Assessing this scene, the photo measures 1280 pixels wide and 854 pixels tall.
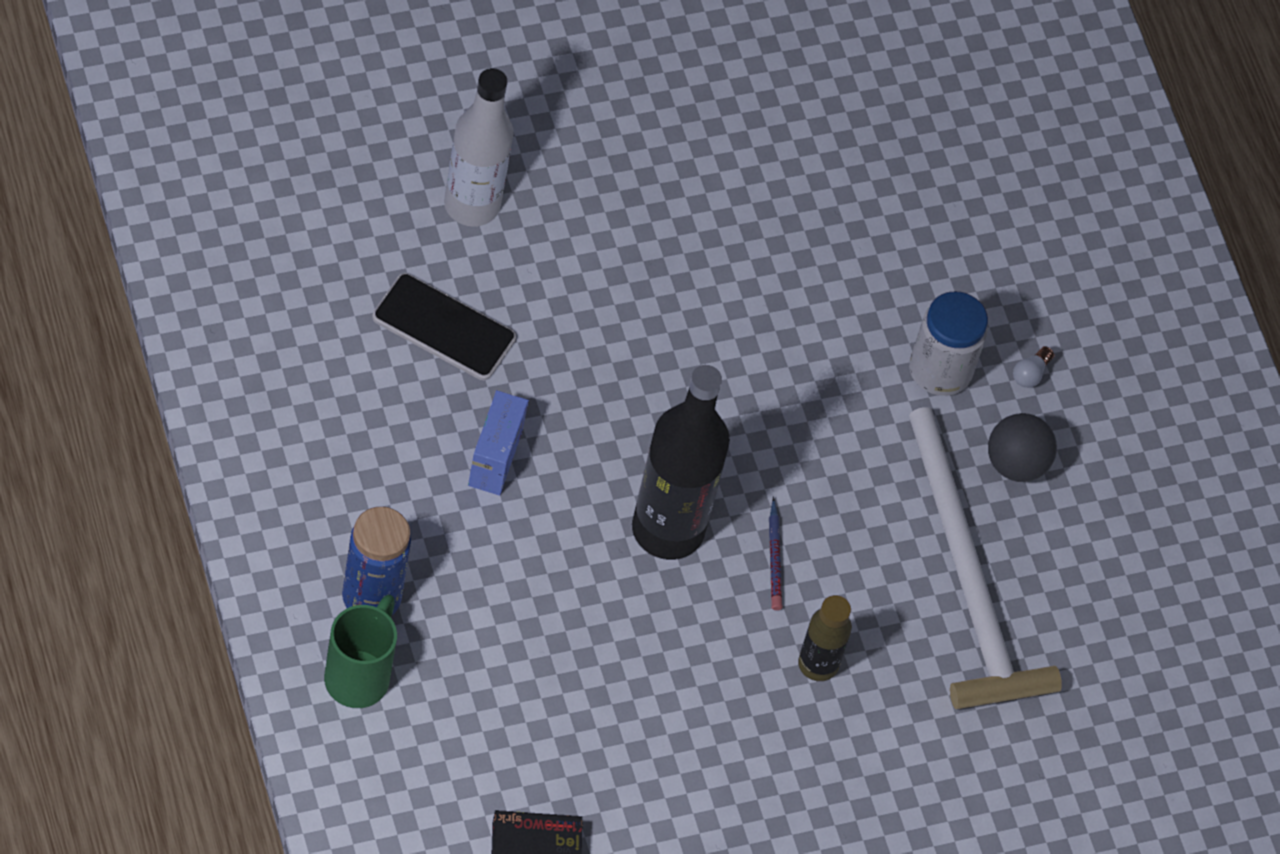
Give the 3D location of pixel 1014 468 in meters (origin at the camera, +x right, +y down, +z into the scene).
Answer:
(0.384, 0.043, 5.250)

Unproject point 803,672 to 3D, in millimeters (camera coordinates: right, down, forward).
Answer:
(165, 247, 5151)

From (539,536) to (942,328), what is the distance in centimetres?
46.7

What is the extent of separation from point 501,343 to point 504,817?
0.55m

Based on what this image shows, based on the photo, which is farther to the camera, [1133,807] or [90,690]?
[90,690]

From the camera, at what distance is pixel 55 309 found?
633.5 cm

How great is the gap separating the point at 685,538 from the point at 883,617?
0.720 feet

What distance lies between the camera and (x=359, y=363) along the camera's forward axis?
17.303 feet

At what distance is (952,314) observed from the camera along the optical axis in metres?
5.26

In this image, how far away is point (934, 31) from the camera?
5.57 metres

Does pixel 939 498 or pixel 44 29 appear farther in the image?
pixel 44 29

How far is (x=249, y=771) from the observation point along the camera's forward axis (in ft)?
19.85

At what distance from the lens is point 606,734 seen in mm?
5094

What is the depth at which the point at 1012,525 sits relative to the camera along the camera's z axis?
527.0cm

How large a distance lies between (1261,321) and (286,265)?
168.3cm

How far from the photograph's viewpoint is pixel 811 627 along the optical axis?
5.09 metres
